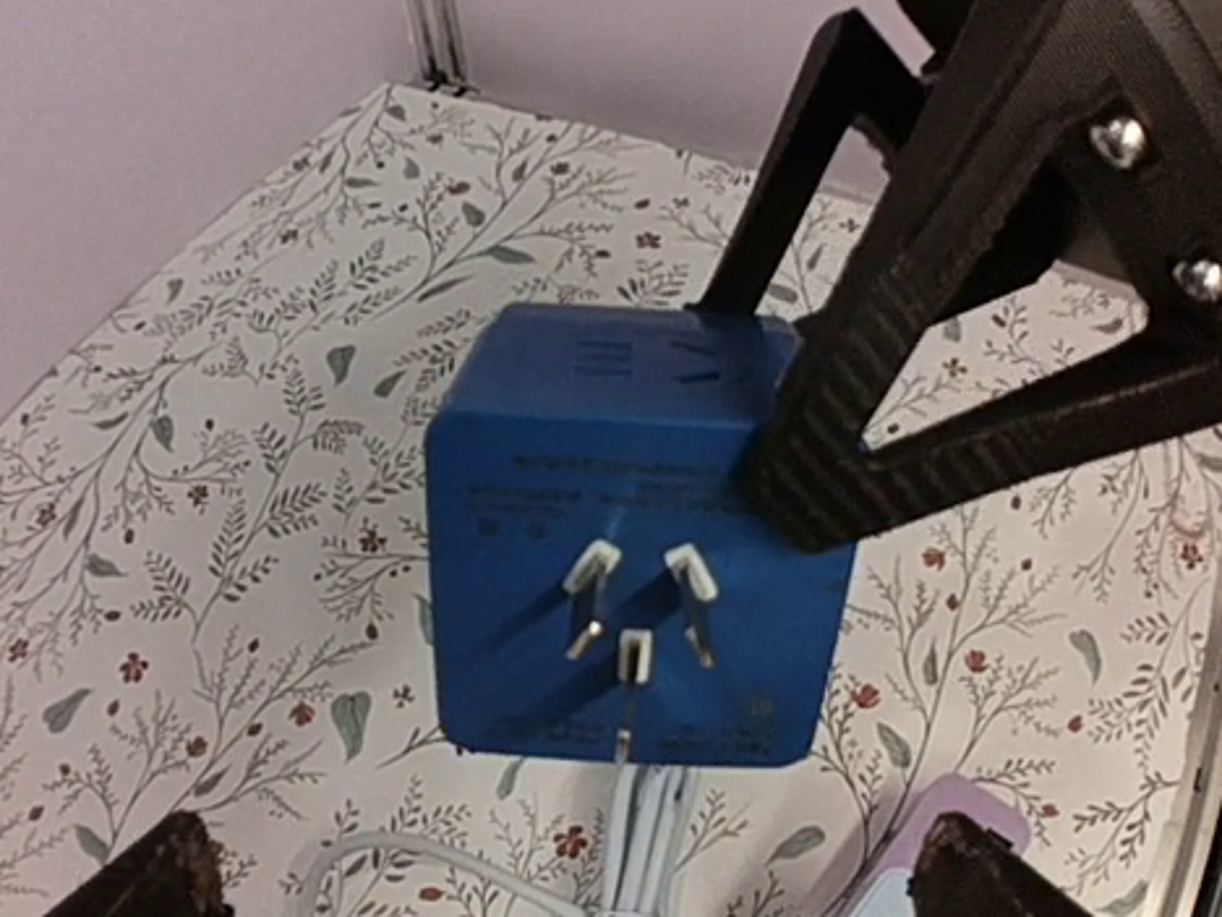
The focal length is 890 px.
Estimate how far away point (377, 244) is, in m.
0.59
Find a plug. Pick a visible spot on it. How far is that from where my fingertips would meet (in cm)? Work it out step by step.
Where the fingertips would meet: pixel (566, 879), depth ≈ 9.3 cm
Plug: pixel (620, 615), depth ≈ 12.3 cm
Forward = object depth - fingertip depth = 12.3 - 9.3 = 3.0 cm
Right of the fingertips ≈ 0.8 cm
Down from the fingertips ≈ -2.5 cm
Straight-line distance = √(forward² + right² + down²) = √(3.0² + 0.8² + (-2.5)²) = 4.0 cm
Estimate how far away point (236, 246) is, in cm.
61.1
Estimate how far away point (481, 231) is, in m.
0.59
